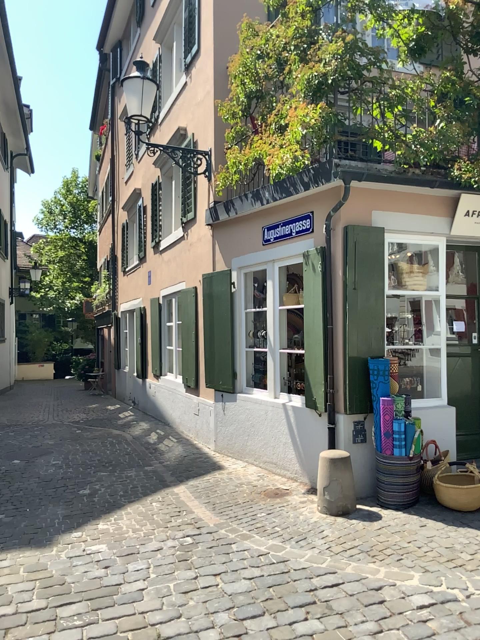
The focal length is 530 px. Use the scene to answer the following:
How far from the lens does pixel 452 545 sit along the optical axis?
373cm

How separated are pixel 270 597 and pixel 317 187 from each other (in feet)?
11.3

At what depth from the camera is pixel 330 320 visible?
4898 mm

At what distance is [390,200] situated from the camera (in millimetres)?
4977

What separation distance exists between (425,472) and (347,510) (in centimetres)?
77

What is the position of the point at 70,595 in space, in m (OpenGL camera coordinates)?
(-1.04, -1.68, -3.22)

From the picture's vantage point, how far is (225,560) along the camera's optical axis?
3.59m

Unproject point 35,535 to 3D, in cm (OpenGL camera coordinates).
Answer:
(-163, -172, -422)

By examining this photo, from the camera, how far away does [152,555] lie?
3.72 meters

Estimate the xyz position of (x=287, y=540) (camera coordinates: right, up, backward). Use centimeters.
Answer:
(34, -161, -385)

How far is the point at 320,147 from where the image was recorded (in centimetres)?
492

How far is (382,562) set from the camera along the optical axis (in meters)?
3.46

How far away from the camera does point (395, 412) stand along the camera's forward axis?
4.57 m

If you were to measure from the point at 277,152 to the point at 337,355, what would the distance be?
1.93 metres

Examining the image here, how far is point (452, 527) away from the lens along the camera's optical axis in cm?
408
